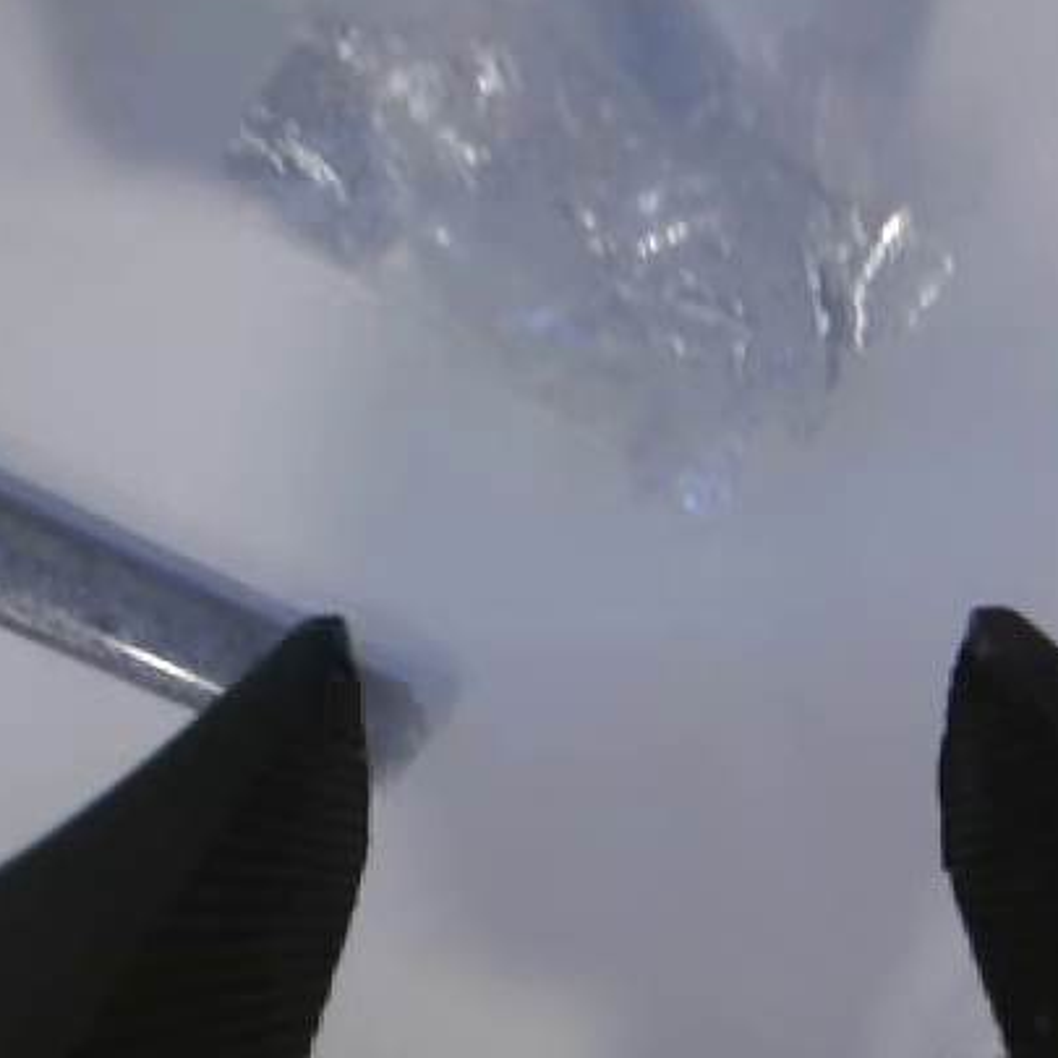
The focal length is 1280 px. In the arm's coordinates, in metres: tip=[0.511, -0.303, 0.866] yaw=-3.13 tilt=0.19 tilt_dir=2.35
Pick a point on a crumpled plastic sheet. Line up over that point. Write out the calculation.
Crumpled plastic sheet: pixel (607, 236)
Spot straight below the gripper: (574, 296)
Offset right in the picture: about 0.004 m
Offset up in the picture: about 0.008 m
Picture right, in the arm's axes = (cos(yaw), sin(yaw)) = (cos(-3.13), sin(-3.13)) = (-1.000, -0.012)
Picture up, in the arm's axes = (-sin(yaw), cos(yaw)) = (0.012, -1.000)
Move = offset right * picture right + offset up * picture up = 0.004 * (-1.000, -0.012) + 0.008 * (0.012, -1.000) = (-0.004, -0.008) m
Target = tip + move = (0.511, -0.303) + (-0.004, -0.008) = (0.507, -0.311) m
Length of the move = sqrt((-0.004)^2 + (-0.008)^2) = 0.009 m
Lined up to begin with (within 0.02 m)? 0.009 < 0.02, so yes
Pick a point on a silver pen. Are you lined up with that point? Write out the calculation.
Silver pen: pixel (71, 562)
Spot straight below the gripper: (574, 296)
Offset right in the picture: about -0.072 m
Offset up in the picture: about -0.032 m
Picture right, in the arm's axes = (cos(yaw), sin(yaw)) = (cos(-3.13), sin(-3.13)) = (-1.000, -0.012)
Picture up, in the arm's axes = (-sin(yaw), cos(yaw)) = (0.012, -1.000)
Move = offset right * picture right + offset up * picture up = -0.072 * (-1.000, -0.012) + (-0.032) * (0.012, -1.000) = (0.072, 0.033) m
Target = tip + move = (0.511, -0.303) + (0.072, 0.033) = (0.583, -0.270) m
Length of the move = sqrt(0.072^2 + 0.033^2) = 0.079 m
Lined up (within 0.02 m)? 0.079 >= 0.02, so no
